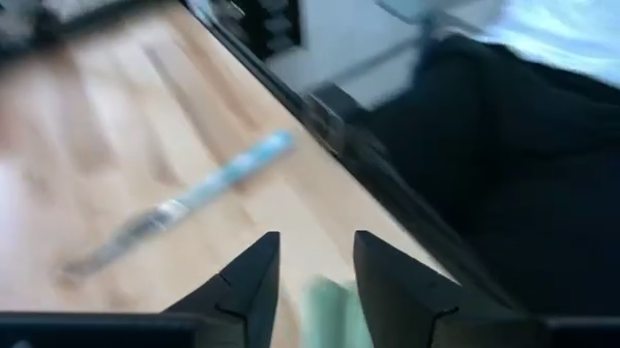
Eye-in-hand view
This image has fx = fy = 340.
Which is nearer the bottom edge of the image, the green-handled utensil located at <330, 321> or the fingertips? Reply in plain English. The green-handled utensil located at <330, 321> is nearer the bottom of the image than the fingertips.
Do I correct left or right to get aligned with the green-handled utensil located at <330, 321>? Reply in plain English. That's right.
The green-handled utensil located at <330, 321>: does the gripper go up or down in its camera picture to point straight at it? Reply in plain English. Head down to aim at the green-handled utensil located at <330, 321>.
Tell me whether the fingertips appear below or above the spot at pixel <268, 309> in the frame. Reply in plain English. In the frame, the fingertips are above the spot at pixel <268, 309>.
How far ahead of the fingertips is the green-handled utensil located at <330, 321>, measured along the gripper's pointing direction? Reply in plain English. That'd be 0.086m.
